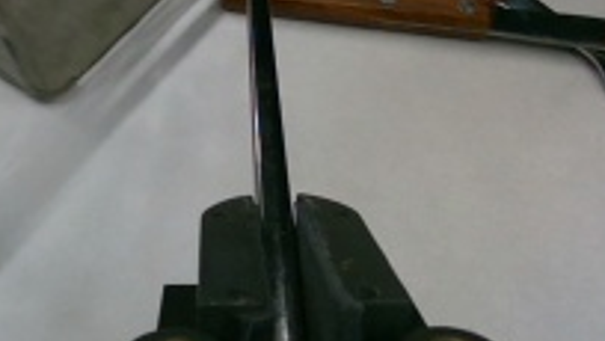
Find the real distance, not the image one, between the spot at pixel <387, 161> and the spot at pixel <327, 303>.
~5.4 inches
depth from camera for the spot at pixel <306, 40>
~9.6 inches
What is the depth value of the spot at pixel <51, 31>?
~7.9 inches
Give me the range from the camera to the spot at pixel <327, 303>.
~3.2 inches
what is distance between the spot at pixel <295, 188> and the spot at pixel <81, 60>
~3.5 inches
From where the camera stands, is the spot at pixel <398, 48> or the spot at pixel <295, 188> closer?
the spot at pixel <295, 188>
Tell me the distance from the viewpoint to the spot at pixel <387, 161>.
~8.5 inches
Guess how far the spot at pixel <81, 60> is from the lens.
~8.7 inches
